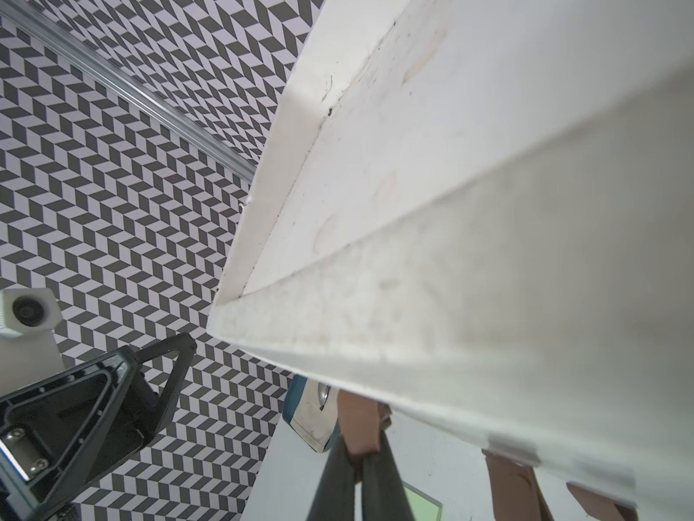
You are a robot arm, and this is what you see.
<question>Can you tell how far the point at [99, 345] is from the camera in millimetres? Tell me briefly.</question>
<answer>I'd estimate 501 millimeters.</answer>
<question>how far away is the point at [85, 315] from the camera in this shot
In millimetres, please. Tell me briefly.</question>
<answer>494 millimeters or so.</answer>
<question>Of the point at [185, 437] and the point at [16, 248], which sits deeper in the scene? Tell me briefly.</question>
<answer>The point at [185, 437] is further.</answer>
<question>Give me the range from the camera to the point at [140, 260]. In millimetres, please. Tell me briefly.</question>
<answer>Roughly 548 millimeters.</answer>
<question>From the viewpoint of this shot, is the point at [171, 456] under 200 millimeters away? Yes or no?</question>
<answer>No.</answer>
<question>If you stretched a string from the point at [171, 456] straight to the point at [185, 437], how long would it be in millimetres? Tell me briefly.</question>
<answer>37 millimeters</answer>
